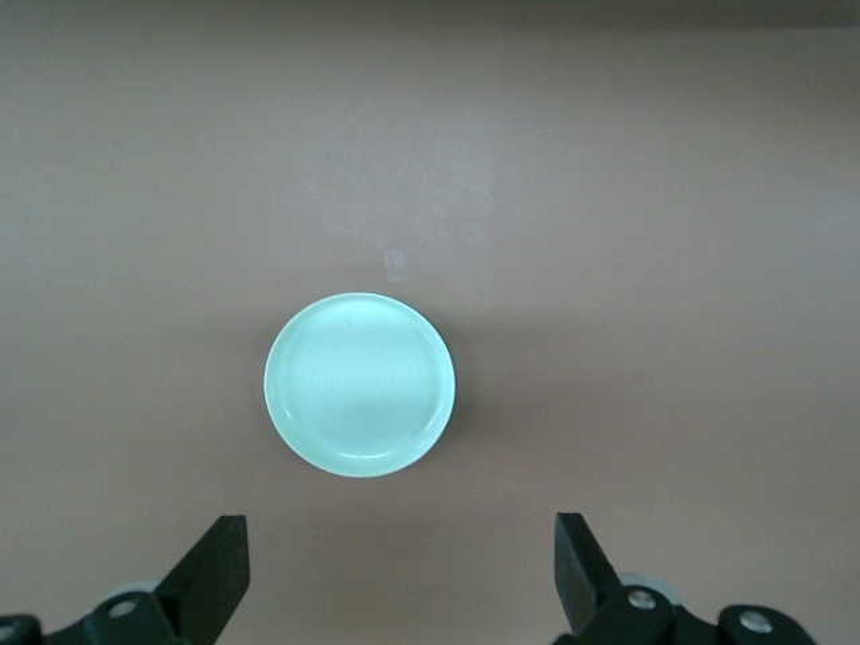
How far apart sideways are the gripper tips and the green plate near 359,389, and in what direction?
6.5 centimeters left, roughly.
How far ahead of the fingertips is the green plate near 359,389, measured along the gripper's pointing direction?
Approx. 35.6 centimeters.
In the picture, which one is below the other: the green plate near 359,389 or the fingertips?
The fingertips appear below the green plate near 359,389 in the picture.
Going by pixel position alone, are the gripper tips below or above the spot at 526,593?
In the photo, the gripper tips are above the spot at 526,593.
